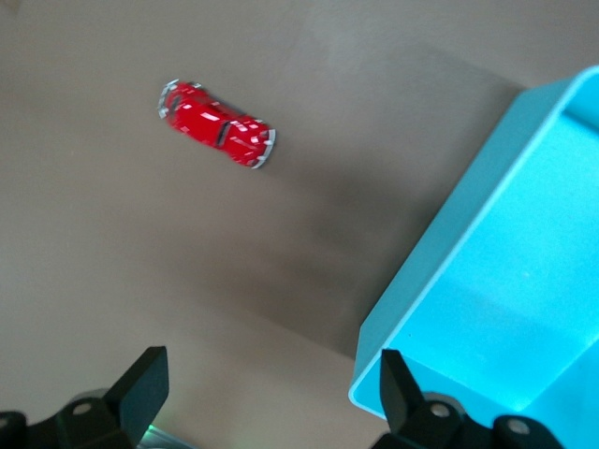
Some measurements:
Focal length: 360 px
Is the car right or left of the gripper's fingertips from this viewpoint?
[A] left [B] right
A

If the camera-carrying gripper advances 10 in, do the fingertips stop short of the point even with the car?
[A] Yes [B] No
B

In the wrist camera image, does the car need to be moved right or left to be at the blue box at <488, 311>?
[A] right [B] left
A

